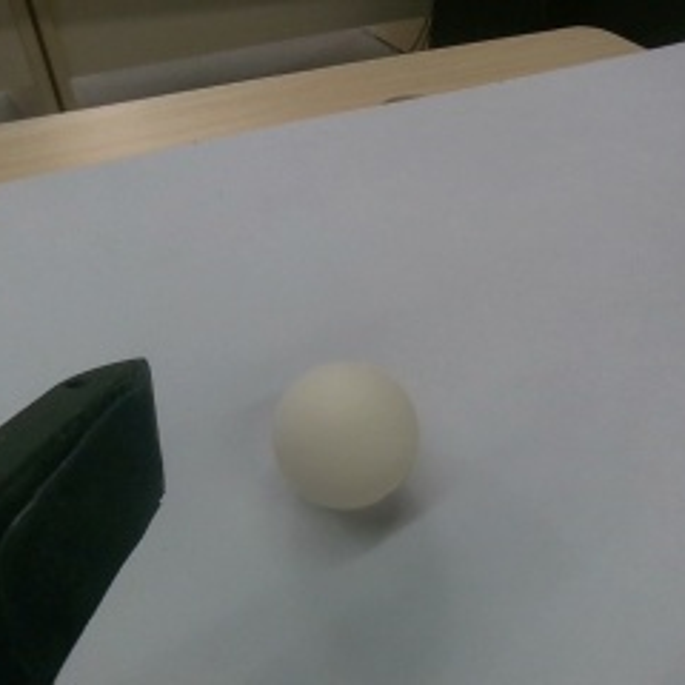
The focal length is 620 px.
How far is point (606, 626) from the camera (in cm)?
16.0
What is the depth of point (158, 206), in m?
0.268
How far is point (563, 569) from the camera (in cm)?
17.0
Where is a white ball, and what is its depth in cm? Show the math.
Position in the image: (346, 432)
Endpoints: (346, 363), (346, 509)
Size in the image = 509 − 363 = 146 px
Actual size ≈ 3.8 cm
Distance from the camera = focal length × actual size / size in the image = 620 × 3.8 / 146 = 16.1 cm
